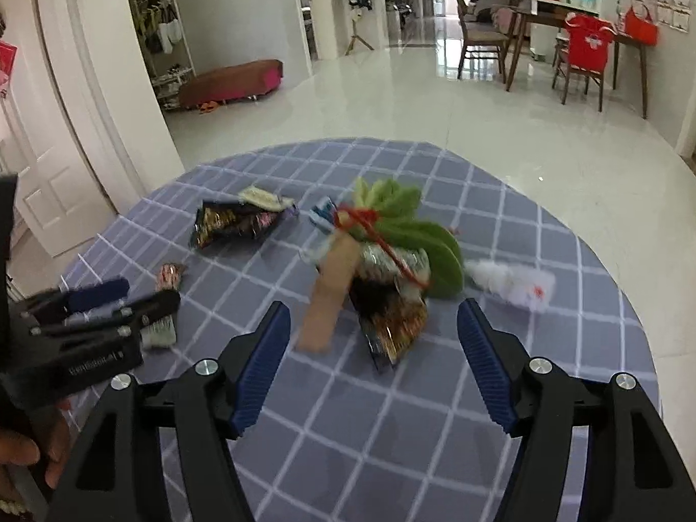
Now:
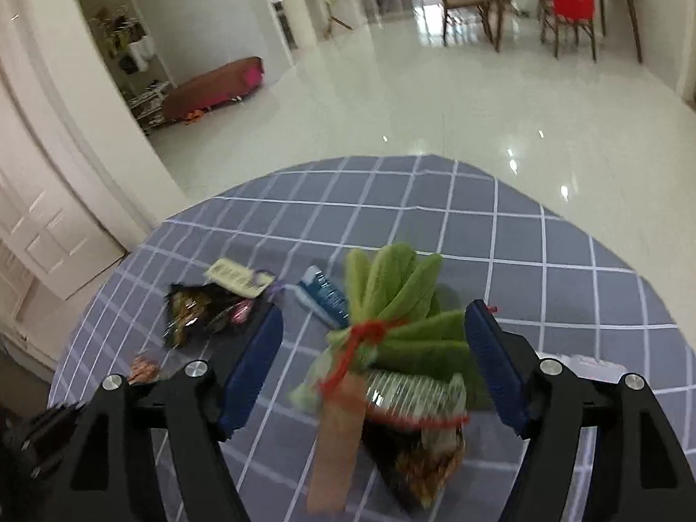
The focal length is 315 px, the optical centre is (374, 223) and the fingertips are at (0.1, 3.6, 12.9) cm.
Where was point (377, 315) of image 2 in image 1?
[373, 208]
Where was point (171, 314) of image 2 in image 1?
[201, 223]
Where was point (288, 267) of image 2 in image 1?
[304, 200]
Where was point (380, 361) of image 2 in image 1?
[369, 237]
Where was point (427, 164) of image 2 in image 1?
[421, 147]
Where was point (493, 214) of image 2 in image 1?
[465, 182]
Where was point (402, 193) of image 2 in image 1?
[399, 163]
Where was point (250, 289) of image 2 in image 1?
[275, 205]
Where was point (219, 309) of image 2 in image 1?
[245, 217]
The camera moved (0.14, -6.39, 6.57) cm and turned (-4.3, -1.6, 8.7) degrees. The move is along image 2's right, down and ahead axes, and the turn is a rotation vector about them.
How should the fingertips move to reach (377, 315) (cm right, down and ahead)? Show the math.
Match in image 1: (373, 208)
Lens distortion: small
With the camera's turn undone = (373, 208) rotated by (4.3, 1.6, -8.7) degrees = (378, 184)
Shift in y = 184 - 315 = -131 px
Pixels from centre = 184 - 223 = -39 px
Depth = (focal length * move down - pixels from centre * move ahead) / shift = (315 * (-6.39) - (-39) * 6.57) / (-131) = (-2012.85 - (-256.23)) / (-131) = -1756.62 / (-131) = 13.4 cm
Right of the camera = (x - centre x) * depth / focal length = (377 - 374) * 13.4 / 315 = 0.1 cm
Down from the camera = (y - centre y) * depth / focal length = (315 - 223) * 13.4 / 315 = 3.9 cm
Offset = (right, down, depth) - fingertips = (0.1, 3.9, 13.4) - (0.1, 3.6, 12.9) = (0.0, 0.3, 0.5) cm
Between the fingers? yes
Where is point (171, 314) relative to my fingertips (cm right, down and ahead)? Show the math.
Match in image 1: (201, 223)
Lens distortion: too large to triangulate
Depth by eye ~ 19.2 cm
Right of the camera ~ -15.1 cm
Down from the camera ~ 6.8 cm
Offset = (right, down, depth) - fingertips = (-15.1, 6.8, 19.2) - (0.1, 3.6, 12.9) = (-15.2, 3.2, 6.3) cm
Between the fingers? no
